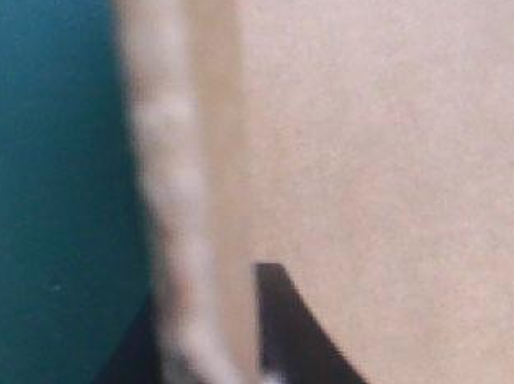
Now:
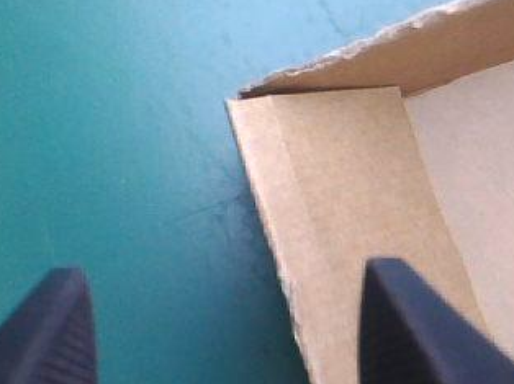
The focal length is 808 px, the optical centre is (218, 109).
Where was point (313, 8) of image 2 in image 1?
out of view
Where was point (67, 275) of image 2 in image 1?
on the gripper
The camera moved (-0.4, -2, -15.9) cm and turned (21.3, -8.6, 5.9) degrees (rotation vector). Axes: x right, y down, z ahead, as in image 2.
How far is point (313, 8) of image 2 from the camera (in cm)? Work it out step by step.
Same point in image 1: out of view, so can't triangulate
Depth ≈ 35.4 cm
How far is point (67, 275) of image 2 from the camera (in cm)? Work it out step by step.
Same point in image 1: it moves with the camera, so can't triangulate
Depth ≈ 11.2 cm
